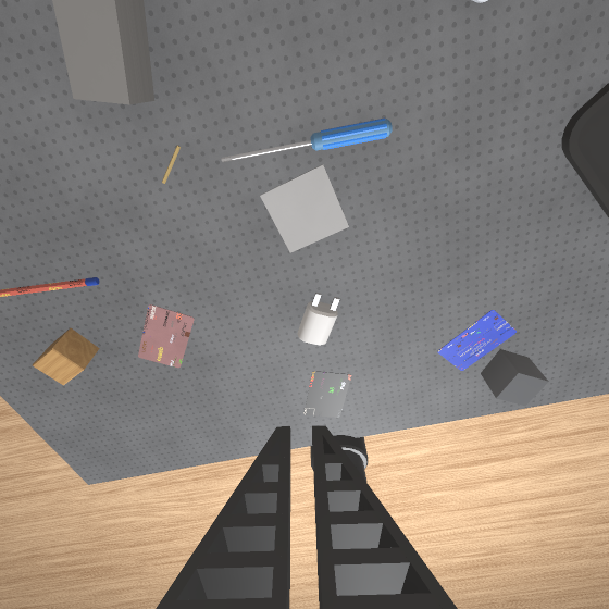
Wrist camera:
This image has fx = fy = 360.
Which is nearer to the fingers' tips: the card at (165, 336) or the driver bit at (171, 163)?
My pick is the driver bit.
Question for the scene: gripper goes 400 millimetres ahead in its facing direction — is the block at (106, 50) still beyond it?
no
Which of the card at (326, 394) or the tile at (305, 209) is nearest the gripper's fingertips?
The answer is the tile.
Estimate how far the card at (477, 340) sits to the left or right of the gripper tips. Roughly is fine.
229 millimetres to the right or so.
How far ahead along the tool axis is the plug at (318, 321) from the TCP? Roughly is fine.
Around 246 millimetres forward.
Which one is the hand closer to, the screwdriver at (332, 138) or the point at (14, 203)?
I'd say the screwdriver at (332, 138).
What would it take, sideways and vertically, for the arm to point at the point at (197, 70)? Roughly is fine.
83 millimetres to the left and 122 millimetres up, roughly.
